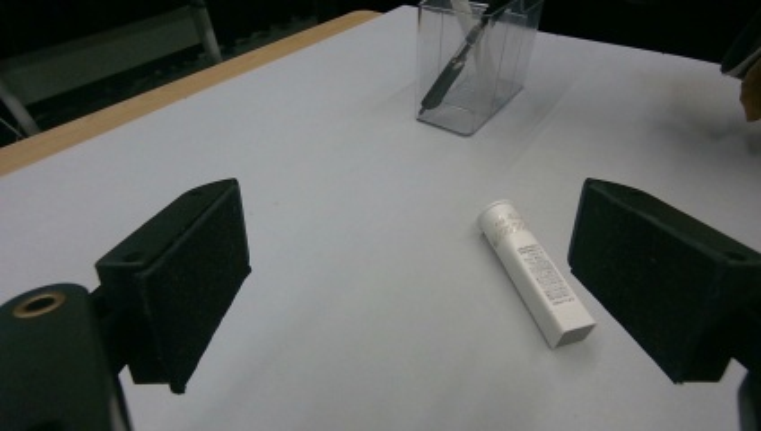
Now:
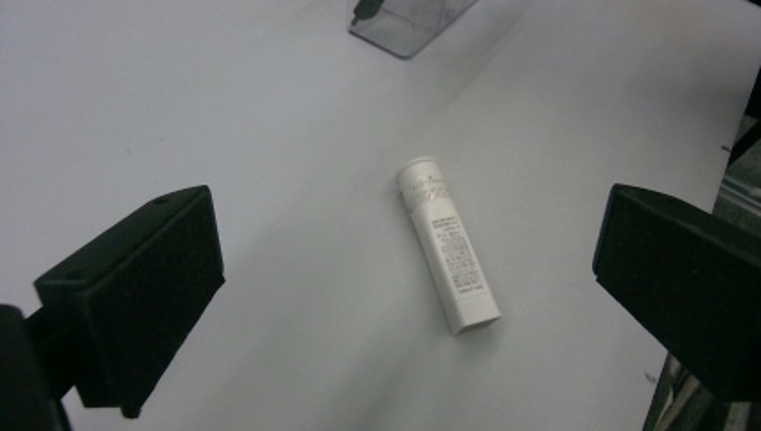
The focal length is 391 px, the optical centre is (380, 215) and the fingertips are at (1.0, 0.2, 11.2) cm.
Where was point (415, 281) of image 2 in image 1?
[507, 303]
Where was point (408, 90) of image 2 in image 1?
[473, 159]
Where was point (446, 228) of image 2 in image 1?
[530, 254]
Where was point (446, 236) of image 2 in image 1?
[531, 259]
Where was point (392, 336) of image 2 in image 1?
[493, 351]
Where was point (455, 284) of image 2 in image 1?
[548, 297]
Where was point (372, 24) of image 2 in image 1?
[436, 112]
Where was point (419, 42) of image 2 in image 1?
[477, 122]
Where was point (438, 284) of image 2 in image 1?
[530, 304]
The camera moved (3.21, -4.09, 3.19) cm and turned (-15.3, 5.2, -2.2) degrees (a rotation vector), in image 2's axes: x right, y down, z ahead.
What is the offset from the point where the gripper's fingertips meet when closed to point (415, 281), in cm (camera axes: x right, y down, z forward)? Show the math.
Same point in image 1: (507, 303)
Lens distortion: small
Corrected for the turn = (507, 303) rotated by (15.3, -5.2, 2.2) degrees = (465, 200)
Shift in y = 200 - 281 = -81 px
Pixels from centre = 200 - 215 = -15 px
Depth = (focal length * move down - pixels from centre * move ahead) / shift = (391 * (-4.09) - (-15) * 3.19) / (-81) = (-1599.19 - (-47.85)) / (-81) = -1551.34 / (-81) = 19.2 cm
Right of the camera = (x - centre x) * depth / focal length = (415 - 380) * 19.2 / 391 = 1.7 cm
Down from the camera = (y - centre y) * depth / focal length = (281 - 215) * 19.2 / 391 = 3.2 cm
Offset = (right, down, depth) - fingertips = (1.7, 3.2, 19.2) - (1.0, 0.2, 11.2) = (0.7, 3.0, 8.0) cm
If I closed now, would that point be between the fingertips? no
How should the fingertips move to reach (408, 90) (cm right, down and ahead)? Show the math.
Same point in image 1: (473, 159)
Lens distortion: small
Corrected for the turn = (473, 159) rotated by (15.3, -5.2, 2.2) degrees = (446, 51)
Shift in y = 51 - 90 = -39 px
Pixels from centre = 51 - 215 = -164 px
Depth = (focal length * move down - pixels from centre * move ahead) / shift = (391 * (-4.09) - (-164) * 3.19) / (-39) = (-1599.19 - (-523.16)) / (-39) = -1076.03 / (-39) = 27.6 cm
Right of the camera = (x - centre x) * depth / focal length = (408 - 380) * 27.6 / 391 = 2.0 cm
Down from the camera = (y - centre y) * depth / focal length = (90 - 215) * 27.6 / 391 = -8.8 cm
Offset = (right, down, depth) - fingertips = (2.0, -8.8, 27.6) - (1.0, 0.2, 11.2) = (1.0, -9.0, 16.4) cm
If I closed now, would that point be between the fingertips? no
